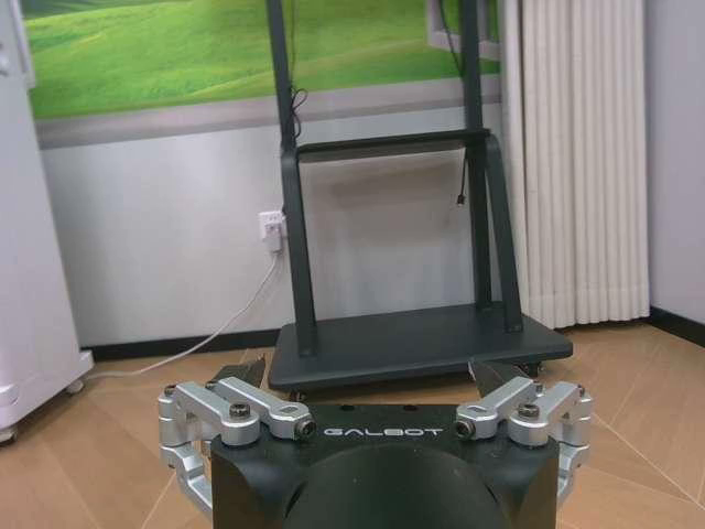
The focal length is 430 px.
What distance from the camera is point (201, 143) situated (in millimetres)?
1306

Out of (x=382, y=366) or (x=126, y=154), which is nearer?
(x=382, y=366)

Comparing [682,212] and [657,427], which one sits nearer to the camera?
[657,427]

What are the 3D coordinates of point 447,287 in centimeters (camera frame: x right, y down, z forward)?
(32.2, 6.0, 139.0)

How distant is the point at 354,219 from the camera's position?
135.0 cm

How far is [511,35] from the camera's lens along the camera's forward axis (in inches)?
44.84

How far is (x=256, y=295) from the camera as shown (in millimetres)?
1384

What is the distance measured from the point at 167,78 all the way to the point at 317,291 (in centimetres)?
78.0

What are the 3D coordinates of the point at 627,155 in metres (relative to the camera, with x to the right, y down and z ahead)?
(0.771, -0.310, 1.179)

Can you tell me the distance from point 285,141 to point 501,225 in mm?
608

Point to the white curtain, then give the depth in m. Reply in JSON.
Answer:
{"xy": [578, 153], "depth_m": 1.183}

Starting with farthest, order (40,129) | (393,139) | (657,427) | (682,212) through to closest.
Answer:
(40,129) → (682,212) → (393,139) → (657,427)

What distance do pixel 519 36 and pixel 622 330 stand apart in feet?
2.882

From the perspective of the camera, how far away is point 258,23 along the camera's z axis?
125.2cm

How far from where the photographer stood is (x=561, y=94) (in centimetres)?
115.8

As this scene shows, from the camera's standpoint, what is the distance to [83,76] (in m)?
1.266

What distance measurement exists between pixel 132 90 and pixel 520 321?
1276 mm

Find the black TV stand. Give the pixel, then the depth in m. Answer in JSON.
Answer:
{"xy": [413, 337], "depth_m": 1.117}

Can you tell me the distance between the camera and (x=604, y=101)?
1.158 m
